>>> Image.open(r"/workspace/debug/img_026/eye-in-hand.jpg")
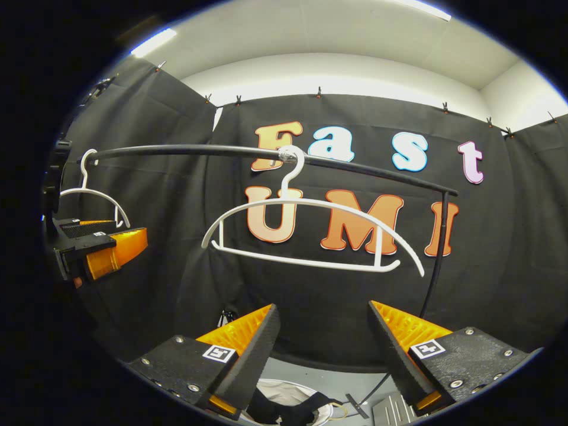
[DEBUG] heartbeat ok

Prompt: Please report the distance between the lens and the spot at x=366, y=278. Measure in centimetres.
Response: 84.5 cm

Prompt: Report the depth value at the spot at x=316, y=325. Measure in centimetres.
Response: 94.6 cm

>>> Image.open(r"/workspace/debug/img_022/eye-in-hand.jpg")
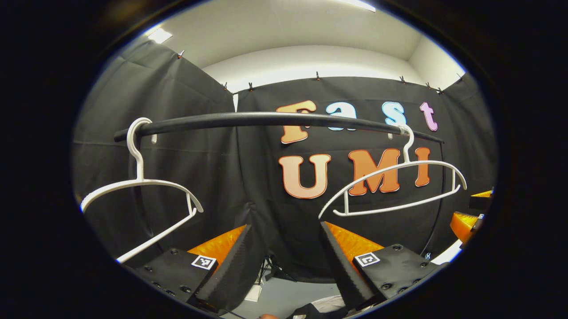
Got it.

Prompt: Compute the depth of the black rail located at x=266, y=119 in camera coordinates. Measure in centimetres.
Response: 15.0 cm

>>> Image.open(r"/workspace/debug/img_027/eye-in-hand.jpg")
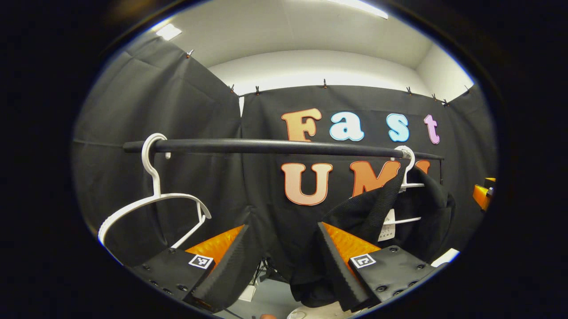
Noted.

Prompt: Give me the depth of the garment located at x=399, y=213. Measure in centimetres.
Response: 24.5 cm

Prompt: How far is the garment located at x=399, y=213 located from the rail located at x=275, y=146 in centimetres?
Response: 35.5 cm

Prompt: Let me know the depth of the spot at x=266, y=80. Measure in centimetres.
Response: 124.2 cm

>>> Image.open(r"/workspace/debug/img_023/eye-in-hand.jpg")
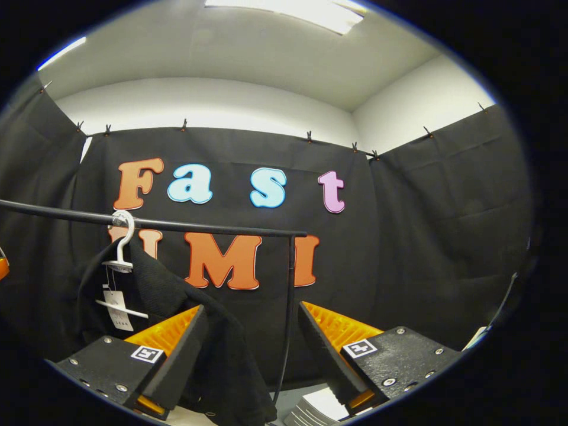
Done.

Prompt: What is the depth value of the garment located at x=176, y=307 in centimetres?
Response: 19.3 cm

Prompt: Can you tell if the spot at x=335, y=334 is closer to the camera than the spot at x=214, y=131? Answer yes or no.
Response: Yes

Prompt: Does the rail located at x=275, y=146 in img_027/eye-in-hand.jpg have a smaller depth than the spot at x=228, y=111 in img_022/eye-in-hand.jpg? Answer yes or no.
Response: Yes

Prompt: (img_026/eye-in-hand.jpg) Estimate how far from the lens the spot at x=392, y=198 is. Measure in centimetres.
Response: 79.8 cm

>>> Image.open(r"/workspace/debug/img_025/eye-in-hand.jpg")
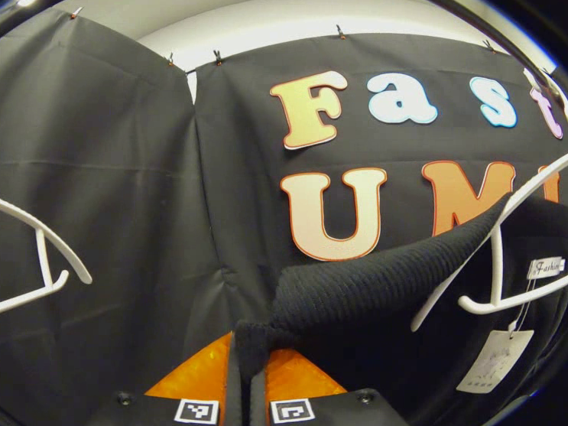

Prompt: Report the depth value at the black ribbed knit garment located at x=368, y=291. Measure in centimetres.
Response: 11.2 cm

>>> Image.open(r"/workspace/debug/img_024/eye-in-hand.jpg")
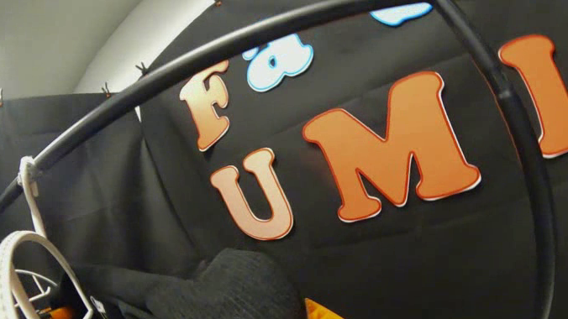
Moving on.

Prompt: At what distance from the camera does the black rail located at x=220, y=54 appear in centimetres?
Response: 17.1 cm

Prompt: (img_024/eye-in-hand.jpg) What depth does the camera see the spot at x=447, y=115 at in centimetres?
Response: 53.0 cm

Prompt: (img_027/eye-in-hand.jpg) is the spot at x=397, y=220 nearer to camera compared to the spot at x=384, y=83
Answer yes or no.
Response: Yes

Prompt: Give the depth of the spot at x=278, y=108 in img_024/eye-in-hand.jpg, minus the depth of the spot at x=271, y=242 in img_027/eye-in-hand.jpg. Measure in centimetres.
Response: -20.4 cm

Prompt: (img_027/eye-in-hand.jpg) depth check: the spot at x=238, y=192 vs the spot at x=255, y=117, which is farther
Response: The spot at x=255, y=117

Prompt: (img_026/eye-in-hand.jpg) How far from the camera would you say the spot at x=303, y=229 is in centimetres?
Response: 95.9 cm

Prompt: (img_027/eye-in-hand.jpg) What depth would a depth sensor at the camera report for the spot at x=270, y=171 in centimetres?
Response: 101.8 cm

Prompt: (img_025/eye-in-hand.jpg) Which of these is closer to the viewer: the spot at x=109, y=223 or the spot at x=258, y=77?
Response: The spot at x=109, y=223

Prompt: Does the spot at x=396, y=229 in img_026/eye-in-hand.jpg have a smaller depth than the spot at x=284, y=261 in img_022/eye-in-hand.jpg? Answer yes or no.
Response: Yes

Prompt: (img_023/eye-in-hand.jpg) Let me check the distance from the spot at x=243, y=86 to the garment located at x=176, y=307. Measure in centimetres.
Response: 213.0 cm

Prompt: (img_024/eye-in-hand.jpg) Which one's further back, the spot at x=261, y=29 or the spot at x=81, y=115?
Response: The spot at x=81, y=115

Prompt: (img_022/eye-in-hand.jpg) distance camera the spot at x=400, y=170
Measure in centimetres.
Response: 72.0 cm

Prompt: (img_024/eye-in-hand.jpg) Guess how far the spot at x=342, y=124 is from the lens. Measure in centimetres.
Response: 67.0 cm

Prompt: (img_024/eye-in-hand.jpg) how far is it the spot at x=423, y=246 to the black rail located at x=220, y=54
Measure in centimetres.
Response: 67.3 cm

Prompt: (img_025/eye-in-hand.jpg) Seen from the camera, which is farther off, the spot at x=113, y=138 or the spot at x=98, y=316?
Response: The spot at x=113, y=138

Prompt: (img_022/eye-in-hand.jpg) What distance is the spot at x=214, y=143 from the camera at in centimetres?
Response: 83.3 cm

